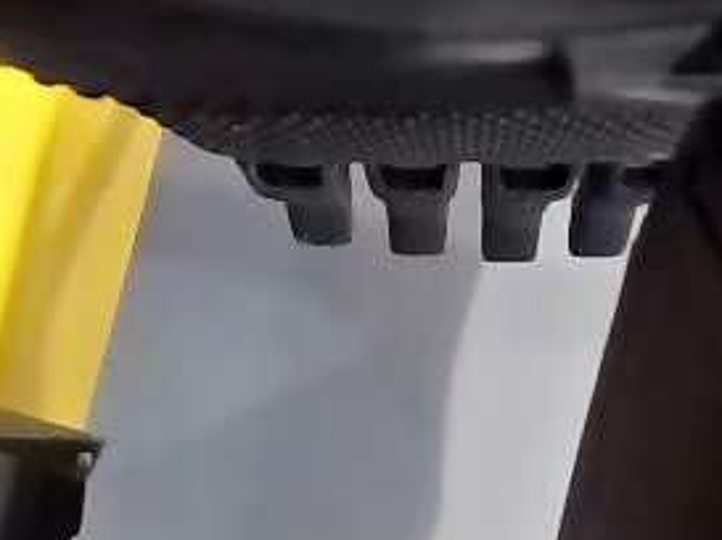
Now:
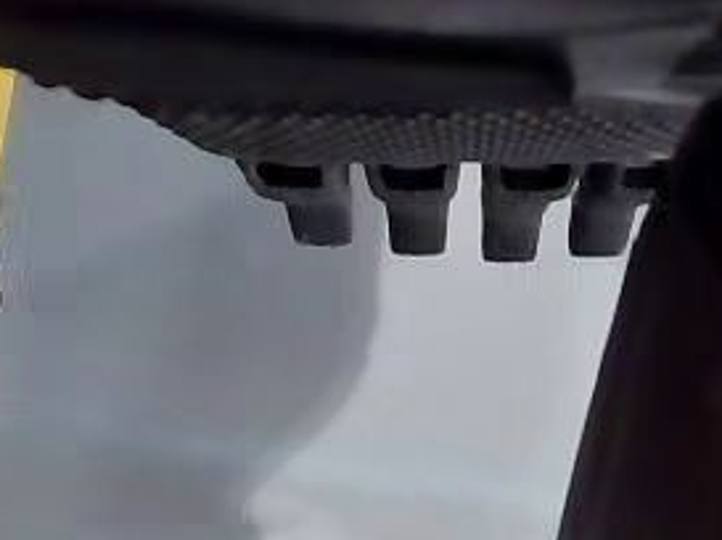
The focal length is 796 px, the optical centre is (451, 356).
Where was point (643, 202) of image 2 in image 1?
on the gripper
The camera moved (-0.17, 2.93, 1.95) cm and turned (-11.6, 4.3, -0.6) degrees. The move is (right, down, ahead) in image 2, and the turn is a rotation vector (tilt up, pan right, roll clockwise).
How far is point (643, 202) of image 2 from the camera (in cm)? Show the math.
Same point in image 1: it moves with the camera, so can't triangulate
Depth by eye ~ 11.3 cm
